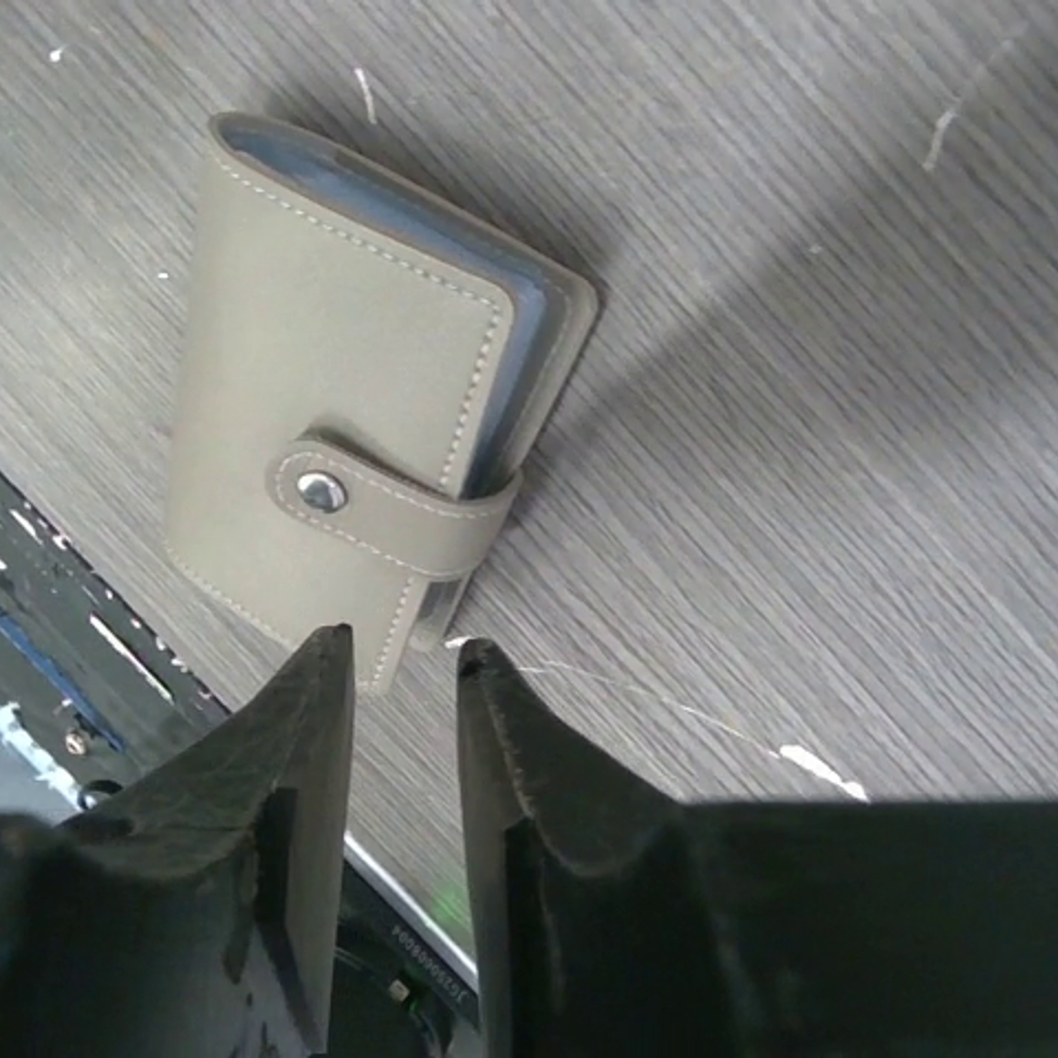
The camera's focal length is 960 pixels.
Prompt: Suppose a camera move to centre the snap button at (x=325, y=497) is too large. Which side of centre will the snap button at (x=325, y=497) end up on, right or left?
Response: Right.

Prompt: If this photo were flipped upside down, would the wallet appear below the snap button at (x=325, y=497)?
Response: Yes.

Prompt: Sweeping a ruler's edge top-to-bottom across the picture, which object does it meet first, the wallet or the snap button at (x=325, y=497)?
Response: The wallet.

